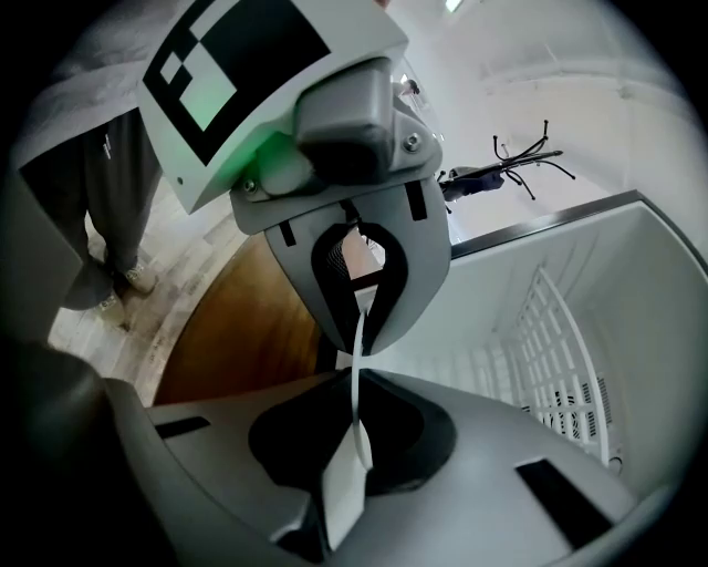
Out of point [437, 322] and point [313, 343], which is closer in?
Point [313, 343].
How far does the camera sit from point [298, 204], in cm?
~8.9 cm.
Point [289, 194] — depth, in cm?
~7.9 cm.
